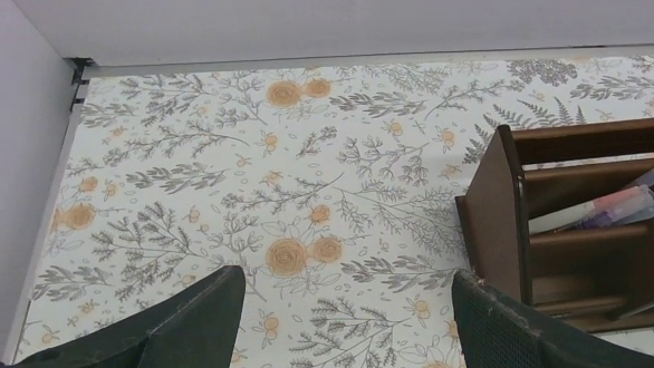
TCP lateral offset to the dark brown wooden organiser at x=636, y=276: Right: 0.223m.
viewer distance to the dark brown wooden organiser: 0.333m.
